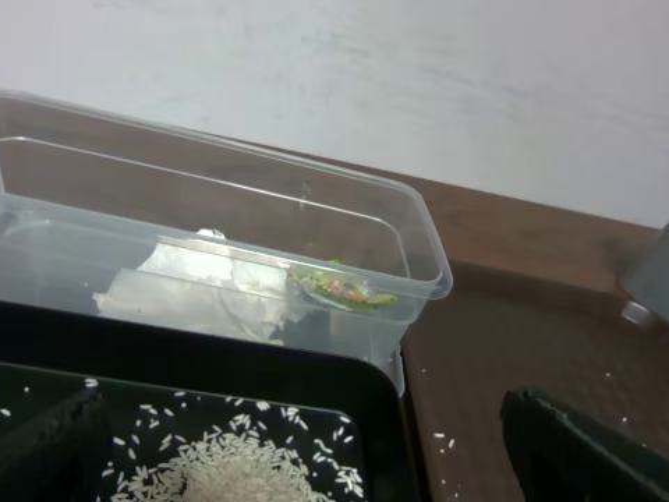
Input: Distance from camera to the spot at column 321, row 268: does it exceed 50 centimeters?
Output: No.
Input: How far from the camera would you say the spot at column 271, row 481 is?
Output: 23.7 centimeters or so.
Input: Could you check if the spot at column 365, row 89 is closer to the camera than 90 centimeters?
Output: Yes.
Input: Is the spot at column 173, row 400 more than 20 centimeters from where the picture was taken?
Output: Yes.
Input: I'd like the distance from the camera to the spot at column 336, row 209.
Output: Its depth is about 35.6 centimeters.
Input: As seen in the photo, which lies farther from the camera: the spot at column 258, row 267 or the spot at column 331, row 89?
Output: The farther one is the spot at column 331, row 89.
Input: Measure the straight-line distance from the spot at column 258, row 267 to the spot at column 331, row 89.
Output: About 38.7 centimeters, straight-line.
